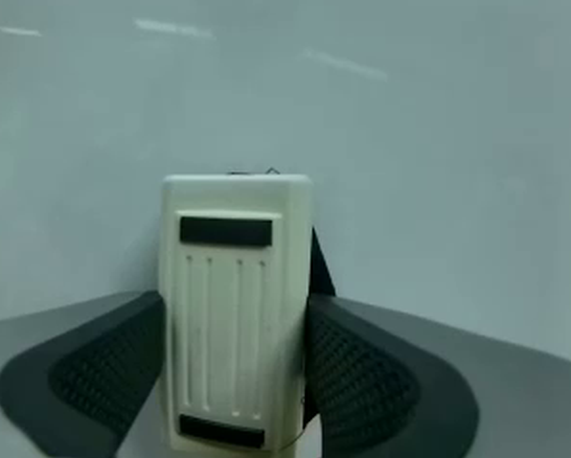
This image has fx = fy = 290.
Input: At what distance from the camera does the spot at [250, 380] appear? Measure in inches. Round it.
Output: 4 in
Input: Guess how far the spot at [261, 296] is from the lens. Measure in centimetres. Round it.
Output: 10 cm
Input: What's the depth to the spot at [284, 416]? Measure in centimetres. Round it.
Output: 10 cm
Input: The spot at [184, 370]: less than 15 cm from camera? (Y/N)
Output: Y
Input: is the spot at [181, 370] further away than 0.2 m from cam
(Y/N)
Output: N
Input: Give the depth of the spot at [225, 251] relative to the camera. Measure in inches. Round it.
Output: 4 in
